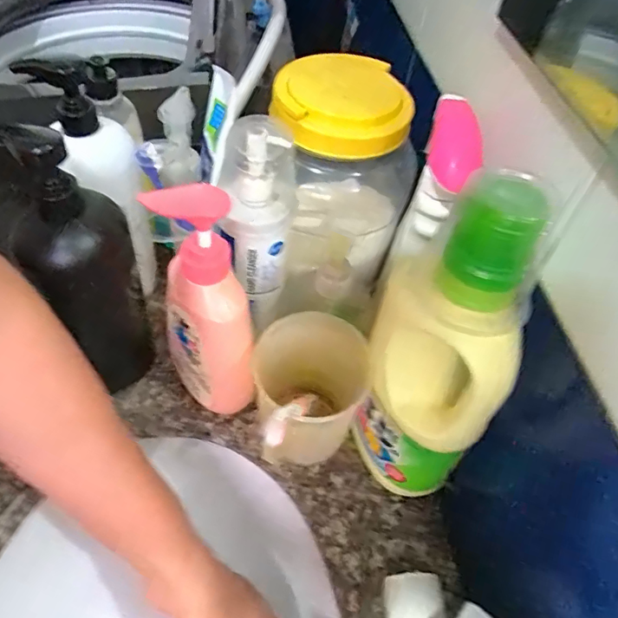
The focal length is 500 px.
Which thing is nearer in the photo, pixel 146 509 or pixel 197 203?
pixel 197 203

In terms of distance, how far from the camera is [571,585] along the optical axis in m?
0.362

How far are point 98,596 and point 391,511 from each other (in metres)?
0.274

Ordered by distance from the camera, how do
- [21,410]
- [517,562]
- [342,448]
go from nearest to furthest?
[21,410]
[517,562]
[342,448]

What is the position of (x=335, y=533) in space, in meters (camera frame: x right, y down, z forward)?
(0.020, 0.177, 0.413)

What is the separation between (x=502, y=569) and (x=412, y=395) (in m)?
0.156

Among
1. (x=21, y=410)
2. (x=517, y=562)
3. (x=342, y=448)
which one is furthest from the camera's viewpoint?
(x=342, y=448)

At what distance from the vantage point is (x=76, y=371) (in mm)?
318

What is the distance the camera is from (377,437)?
1.332 ft

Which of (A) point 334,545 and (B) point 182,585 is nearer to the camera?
(B) point 182,585

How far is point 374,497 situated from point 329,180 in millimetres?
268

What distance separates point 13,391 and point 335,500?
0.872 ft

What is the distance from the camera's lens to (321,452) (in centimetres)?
42.2

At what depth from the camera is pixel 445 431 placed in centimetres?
35.1

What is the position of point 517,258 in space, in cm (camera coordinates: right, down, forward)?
(10.5, -2.6, 26.3)

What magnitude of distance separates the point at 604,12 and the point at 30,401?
0.494 metres

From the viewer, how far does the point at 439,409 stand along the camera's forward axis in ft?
1.134

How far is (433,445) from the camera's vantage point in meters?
0.360

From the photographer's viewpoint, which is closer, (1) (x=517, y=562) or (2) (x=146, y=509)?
(2) (x=146, y=509)

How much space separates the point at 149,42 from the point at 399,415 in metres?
0.899

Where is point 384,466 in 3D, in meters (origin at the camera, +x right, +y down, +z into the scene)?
(0.059, 0.125, 0.416)

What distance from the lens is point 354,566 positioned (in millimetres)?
401

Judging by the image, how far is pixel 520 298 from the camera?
0.962ft
